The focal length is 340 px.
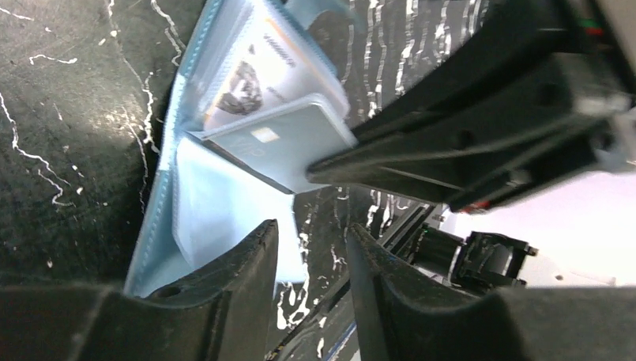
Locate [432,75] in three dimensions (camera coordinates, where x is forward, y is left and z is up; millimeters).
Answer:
(151, -50, 46)

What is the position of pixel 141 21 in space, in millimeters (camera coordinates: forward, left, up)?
(130, 67, 61)

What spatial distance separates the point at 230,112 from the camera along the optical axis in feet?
0.498

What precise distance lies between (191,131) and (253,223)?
62mm

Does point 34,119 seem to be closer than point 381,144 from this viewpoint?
Yes

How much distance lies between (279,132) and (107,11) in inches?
2.98

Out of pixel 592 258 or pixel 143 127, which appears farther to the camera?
pixel 592 258

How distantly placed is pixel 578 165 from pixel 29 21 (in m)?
0.198

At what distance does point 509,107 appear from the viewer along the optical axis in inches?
4.91

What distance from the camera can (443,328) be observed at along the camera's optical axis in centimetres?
4.3

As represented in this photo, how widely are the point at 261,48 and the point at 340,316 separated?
12.32 inches

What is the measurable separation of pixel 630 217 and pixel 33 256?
774 mm

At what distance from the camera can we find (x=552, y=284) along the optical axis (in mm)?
382

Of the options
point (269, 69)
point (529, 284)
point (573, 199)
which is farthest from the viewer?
point (573, 199)

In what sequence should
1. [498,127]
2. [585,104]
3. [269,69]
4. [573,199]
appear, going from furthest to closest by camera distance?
[573,199]
[269,69]
[498,127]
[585,104]

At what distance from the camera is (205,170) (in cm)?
15.1

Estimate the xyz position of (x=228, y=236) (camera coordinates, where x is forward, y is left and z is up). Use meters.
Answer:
(0.166, 0.044, -0.027)

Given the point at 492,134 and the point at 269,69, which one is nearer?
the point at 492,134

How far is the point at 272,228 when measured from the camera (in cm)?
13.1

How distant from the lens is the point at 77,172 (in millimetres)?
126

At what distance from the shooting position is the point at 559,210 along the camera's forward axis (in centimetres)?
63.5

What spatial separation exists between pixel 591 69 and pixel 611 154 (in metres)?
0.030

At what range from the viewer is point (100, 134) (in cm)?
12.9
